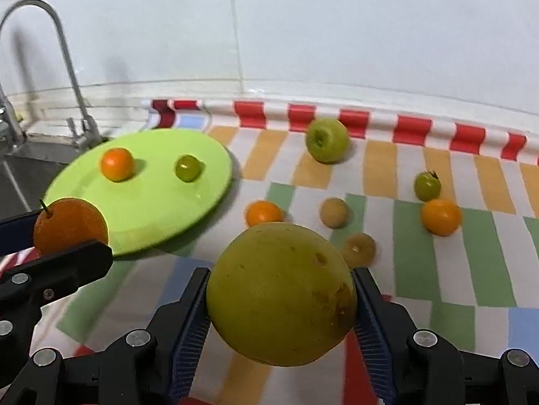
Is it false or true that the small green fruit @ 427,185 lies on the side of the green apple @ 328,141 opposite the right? False.
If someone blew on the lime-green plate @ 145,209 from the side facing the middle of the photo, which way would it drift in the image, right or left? Left.
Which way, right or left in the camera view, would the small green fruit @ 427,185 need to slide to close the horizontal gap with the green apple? Left.
